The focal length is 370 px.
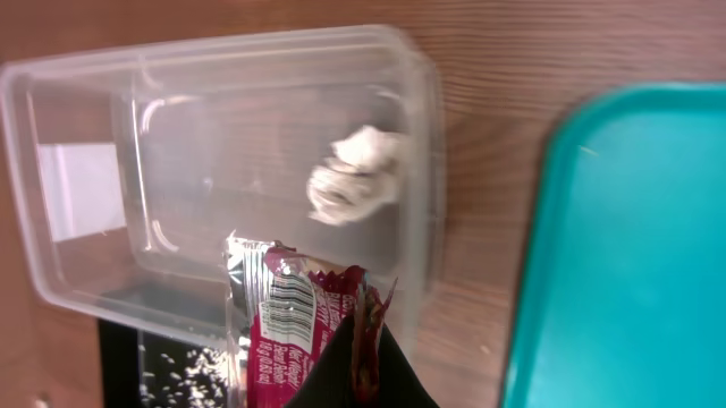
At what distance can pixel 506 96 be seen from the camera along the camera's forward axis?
0.791ft

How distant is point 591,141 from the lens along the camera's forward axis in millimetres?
224

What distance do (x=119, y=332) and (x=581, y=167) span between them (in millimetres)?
505

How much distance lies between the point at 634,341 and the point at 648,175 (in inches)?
4.29

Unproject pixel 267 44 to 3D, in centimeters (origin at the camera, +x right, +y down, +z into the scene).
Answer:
(-5.0, -8.2, 18.8)

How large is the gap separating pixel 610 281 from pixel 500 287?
0.224 ft

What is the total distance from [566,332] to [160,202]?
375mm

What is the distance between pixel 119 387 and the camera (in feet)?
1.491

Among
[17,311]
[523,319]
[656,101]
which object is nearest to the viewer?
[656,101]

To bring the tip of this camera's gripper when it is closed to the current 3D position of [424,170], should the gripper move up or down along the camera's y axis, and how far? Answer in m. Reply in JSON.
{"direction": "up", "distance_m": 0.059}

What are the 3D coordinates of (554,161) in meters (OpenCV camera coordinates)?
(0.117, -0.027, 0.226)

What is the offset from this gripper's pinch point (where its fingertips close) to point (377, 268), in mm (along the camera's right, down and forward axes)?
(11, 16, 198)

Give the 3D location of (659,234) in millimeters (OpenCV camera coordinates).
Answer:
(179, 17, 222)

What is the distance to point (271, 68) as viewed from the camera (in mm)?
277

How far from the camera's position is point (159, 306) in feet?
0.945

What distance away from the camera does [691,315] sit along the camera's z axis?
22.3cm

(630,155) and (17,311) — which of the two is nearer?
(630,155)

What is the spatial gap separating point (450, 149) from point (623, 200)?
0.111 m

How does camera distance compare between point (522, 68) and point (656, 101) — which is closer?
point (656, 101)

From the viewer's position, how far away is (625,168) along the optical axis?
0.222m

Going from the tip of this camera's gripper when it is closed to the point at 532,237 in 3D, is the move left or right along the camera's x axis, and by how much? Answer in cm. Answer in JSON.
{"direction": "right", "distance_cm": 11.4}

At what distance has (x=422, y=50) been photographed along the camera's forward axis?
0.836ft

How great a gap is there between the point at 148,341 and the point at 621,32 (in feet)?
1.701

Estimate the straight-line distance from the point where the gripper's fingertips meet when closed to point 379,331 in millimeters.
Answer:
15

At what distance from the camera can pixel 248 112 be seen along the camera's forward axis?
30.9 cm

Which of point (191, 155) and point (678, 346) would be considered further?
point (191, 155)

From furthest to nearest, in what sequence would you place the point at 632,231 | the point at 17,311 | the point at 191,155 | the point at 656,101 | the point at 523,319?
the point at 17,311
the point at 191,155
the point at 523,319
the point at 632,231
the point at 656,101
